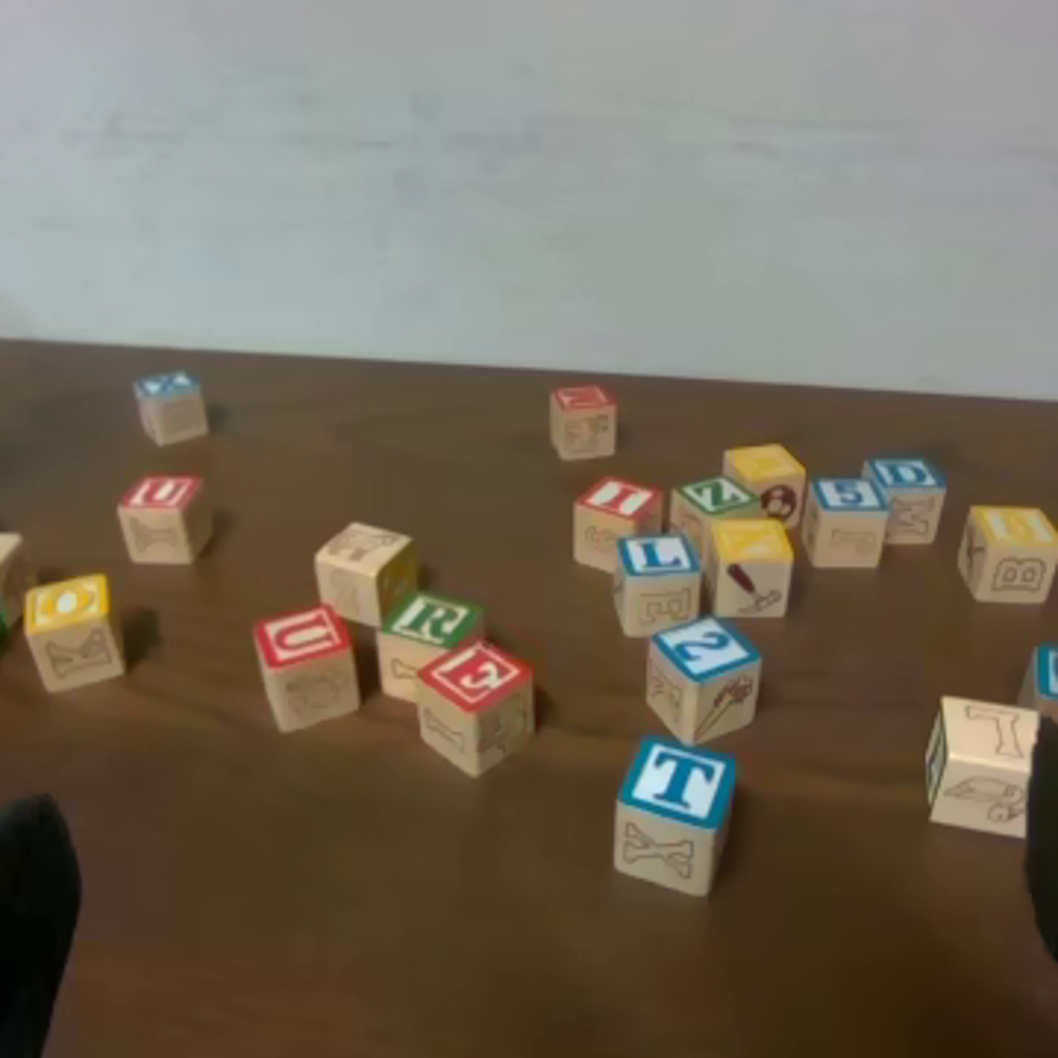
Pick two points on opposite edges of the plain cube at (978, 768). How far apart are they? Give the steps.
True span: about 4.0 cm
Edges: (971, 828), (986, 702)
Span in the image = sqrt((986 - 971)^2 + (828 - 702)^2) = 127 px
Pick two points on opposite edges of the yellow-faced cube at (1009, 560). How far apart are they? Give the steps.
True span: about 3.9 cm
Edges: (1007, 600), (1013, 509)
Span in the image = sqrt((1013 - 1007)^2 + (600 - 509)^2) = 91 px
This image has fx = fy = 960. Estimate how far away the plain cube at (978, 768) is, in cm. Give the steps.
Distance = focal length * true span / span in the image = 960 * 4.0 / 127 = 30.2 cm
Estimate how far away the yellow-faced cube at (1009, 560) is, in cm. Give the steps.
Distance = focal length * true span / span in the image = 960 * 3.9 / 91 = 41.1 cm
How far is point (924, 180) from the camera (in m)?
0.53
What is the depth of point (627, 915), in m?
0.28
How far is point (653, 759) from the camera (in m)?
0.29
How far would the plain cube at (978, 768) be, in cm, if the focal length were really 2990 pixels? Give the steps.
Distance = focal length * true span / span in the image = 2990 * 4.0 / 127 = 94.2 cm
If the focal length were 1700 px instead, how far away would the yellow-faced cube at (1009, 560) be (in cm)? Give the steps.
Distance = focal length * true span / span in the image = 1700 * 3.9 / 91 = 72.9 cm
